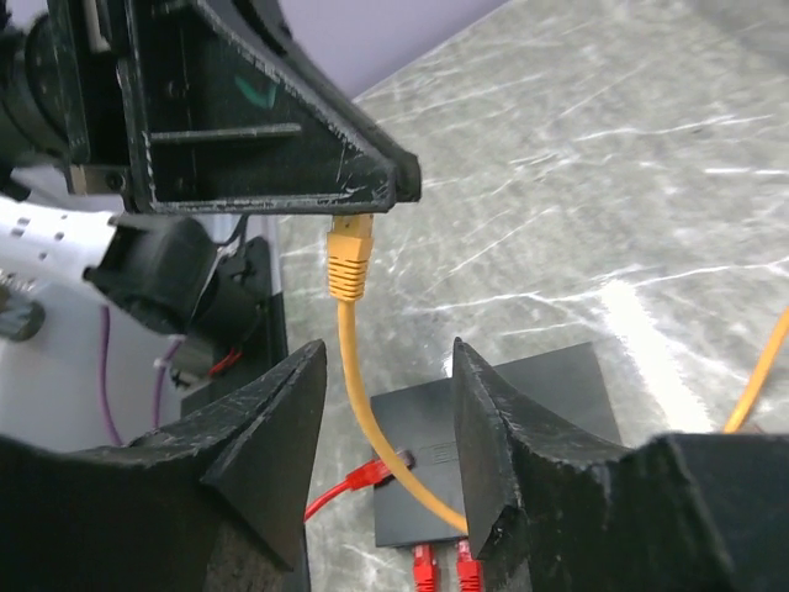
<question>How far the fingers are from the yellow connector at [351, 231]? Answer in a sentence.</question>
<answer>The straight-line distance between the gripper tips and the yellow connector at [351, 231] is 0.041 meters.</answer>
<question>In this picture, how far from the camera is the red plug at [425, 566]? Answer in a sentence.</question>
<answer>By my estimate, the red plug at [425, 566] is 0.291 meters from the camera.</answer>
<question>Give me the side offset to the red plug at [425, 566], measured from the fingertips. Answer in a sentence.</question>
<answer>The left/right displacement of the red plug at [425, 566] relative to the tool tip is 0.019 meters to the right.</answer>
